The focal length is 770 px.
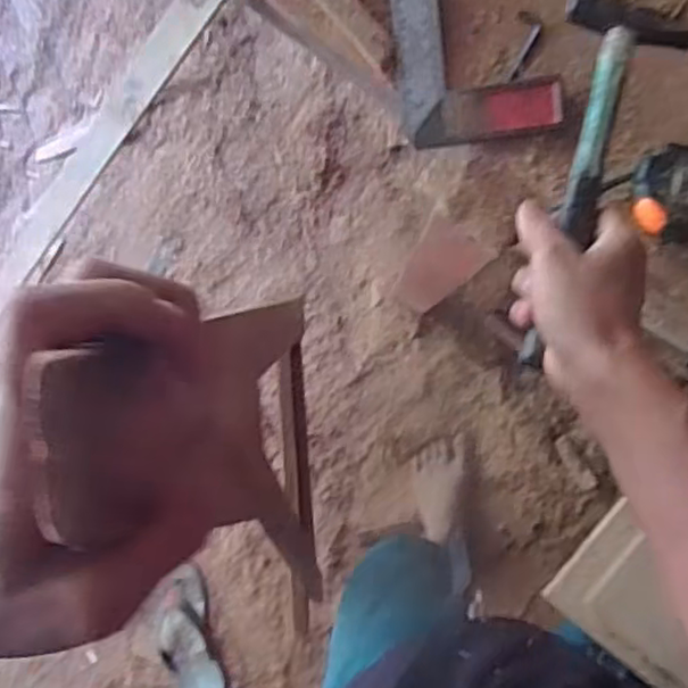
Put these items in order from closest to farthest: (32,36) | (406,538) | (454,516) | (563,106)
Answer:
(563,106) < (406,538) < (454,516) < (32,36)

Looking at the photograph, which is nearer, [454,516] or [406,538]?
[406,538]

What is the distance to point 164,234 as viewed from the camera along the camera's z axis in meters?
1.359

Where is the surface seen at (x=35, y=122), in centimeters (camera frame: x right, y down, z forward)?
(-54.0, -38.8, 139.7)

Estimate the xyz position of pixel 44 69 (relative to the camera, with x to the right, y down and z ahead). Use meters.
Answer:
(-0.523, -0.479, 1.397)

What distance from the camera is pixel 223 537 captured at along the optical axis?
4.238ft

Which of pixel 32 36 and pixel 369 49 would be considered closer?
pixel 369 49

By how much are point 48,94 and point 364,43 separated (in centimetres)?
97.9

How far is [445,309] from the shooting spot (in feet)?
4.107

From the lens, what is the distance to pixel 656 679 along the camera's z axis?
0.505m

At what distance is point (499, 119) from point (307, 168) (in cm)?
73.9

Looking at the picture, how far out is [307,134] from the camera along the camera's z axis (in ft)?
4.206

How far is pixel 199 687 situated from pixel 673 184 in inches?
44.10

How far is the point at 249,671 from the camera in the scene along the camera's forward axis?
127.4 centimetres

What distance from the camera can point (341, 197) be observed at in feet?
4.269

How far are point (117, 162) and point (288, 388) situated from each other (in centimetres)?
60.8

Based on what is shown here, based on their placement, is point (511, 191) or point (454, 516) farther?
point (454, 516)

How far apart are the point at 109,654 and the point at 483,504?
27.45 inches

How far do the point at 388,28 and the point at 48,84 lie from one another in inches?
39.04

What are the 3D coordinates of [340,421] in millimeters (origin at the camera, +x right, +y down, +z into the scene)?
(-4, 133, 1299)

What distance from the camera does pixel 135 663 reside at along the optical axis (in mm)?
1308

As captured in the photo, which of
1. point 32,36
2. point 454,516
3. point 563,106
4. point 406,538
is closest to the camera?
point 563,106

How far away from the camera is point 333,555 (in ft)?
4.262
